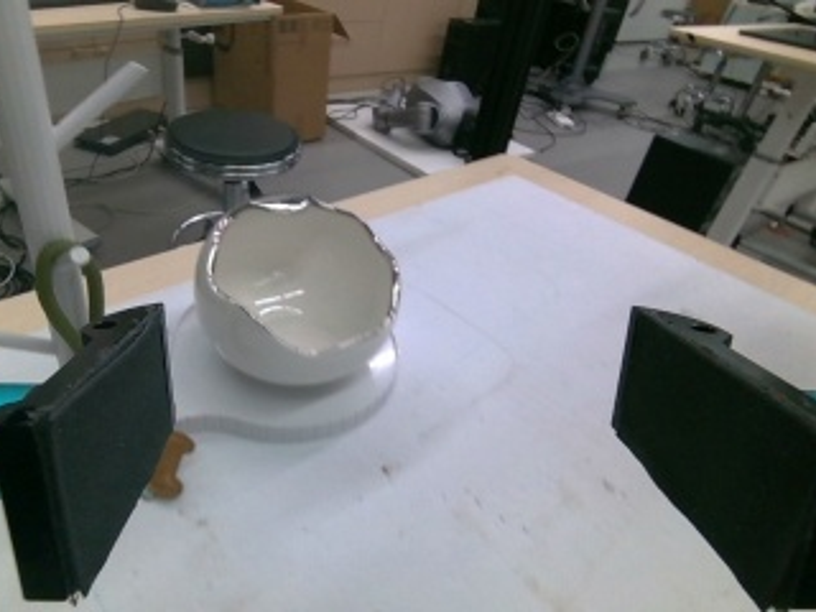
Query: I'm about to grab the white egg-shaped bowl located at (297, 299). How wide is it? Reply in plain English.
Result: The white egg-shaped bowl located at (297, 299) has a width of 130 millimeters.
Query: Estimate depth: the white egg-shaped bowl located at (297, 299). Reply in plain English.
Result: Seen from the camera, the white egg-shaped bowl located at (297, 299) lies at a depth of 406 millimeters.
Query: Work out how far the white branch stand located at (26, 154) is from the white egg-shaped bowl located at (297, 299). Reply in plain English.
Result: Straight-line distance, the white branch stand located at (26, 154) to the white egg-shaped bowl located at (297, 299): 216 millimeters.
